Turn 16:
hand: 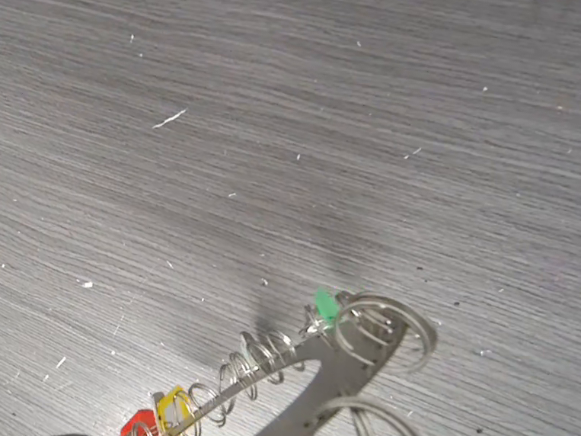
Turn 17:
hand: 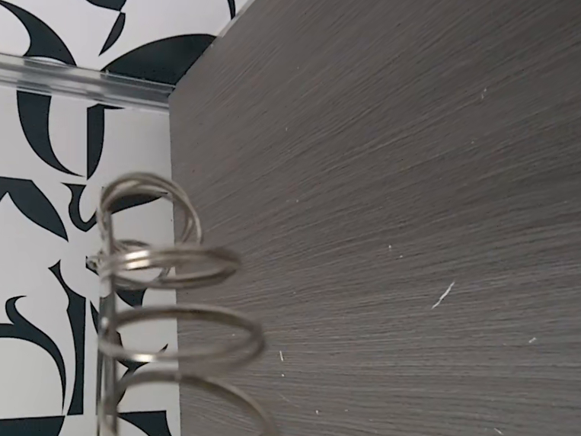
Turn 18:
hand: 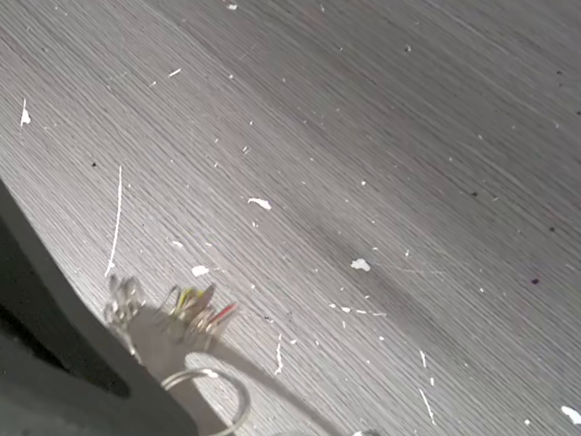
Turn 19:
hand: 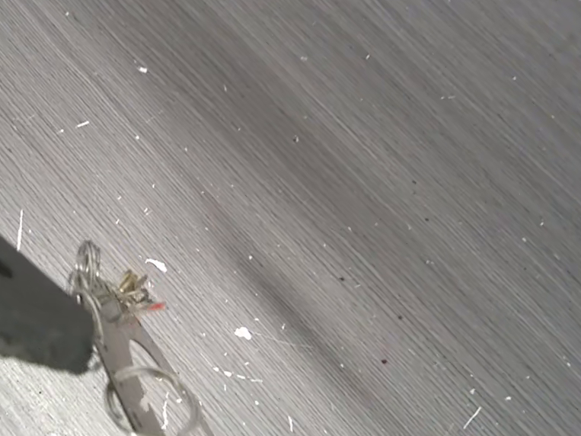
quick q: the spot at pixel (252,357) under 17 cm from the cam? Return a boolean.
False
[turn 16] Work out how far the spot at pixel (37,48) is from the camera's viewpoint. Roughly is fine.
Approximately 34 cm.
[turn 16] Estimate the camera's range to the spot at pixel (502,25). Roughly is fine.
Approximately 31 cm.
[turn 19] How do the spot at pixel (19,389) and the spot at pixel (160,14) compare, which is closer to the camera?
The spot at pixel (19,389).
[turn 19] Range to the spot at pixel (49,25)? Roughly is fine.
Approximately 37 cm.
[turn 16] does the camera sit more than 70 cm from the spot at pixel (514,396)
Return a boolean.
False
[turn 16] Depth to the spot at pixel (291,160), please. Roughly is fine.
Approximately 32 cm.
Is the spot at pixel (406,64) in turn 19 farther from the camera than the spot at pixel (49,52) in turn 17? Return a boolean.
False
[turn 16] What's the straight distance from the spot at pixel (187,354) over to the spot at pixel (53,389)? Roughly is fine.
Approximately 11 cm.
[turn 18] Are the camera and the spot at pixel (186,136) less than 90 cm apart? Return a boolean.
True
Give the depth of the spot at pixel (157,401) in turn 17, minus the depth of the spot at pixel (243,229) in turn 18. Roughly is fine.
38 cm.
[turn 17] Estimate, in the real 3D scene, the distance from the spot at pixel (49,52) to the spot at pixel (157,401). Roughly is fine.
Approximately 51 cm.
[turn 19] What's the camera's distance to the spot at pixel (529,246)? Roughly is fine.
Approximately 40 cm.
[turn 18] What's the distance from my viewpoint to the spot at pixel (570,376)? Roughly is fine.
Approximately 34 cm.
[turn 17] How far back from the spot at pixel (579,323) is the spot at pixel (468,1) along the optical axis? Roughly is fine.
Approximately 8 cm.
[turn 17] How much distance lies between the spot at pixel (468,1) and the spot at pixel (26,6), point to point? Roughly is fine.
Approximately 50 cm.
